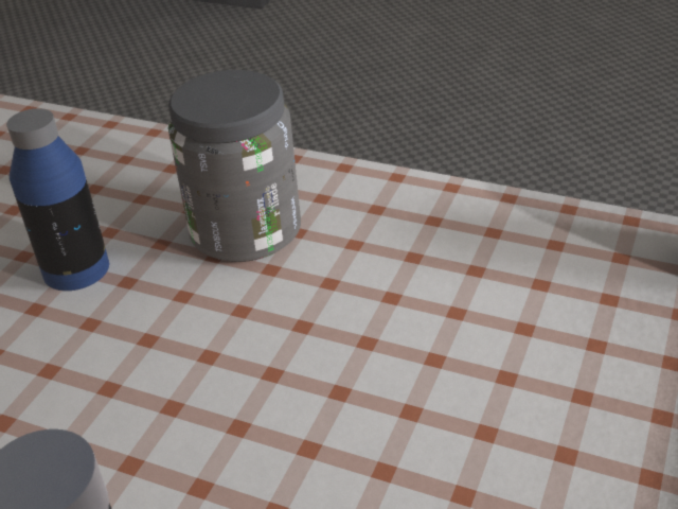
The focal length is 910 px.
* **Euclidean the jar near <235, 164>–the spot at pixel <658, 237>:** 31.0 cm
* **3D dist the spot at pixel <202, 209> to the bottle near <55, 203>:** 9.9 cm
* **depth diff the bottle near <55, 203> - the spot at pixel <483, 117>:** -155.2 cm
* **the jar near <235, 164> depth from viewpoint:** 60.8 cm
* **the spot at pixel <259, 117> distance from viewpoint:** 60.0 cm
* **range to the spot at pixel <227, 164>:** 60.8 cm
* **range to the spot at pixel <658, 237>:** 66.3 cm
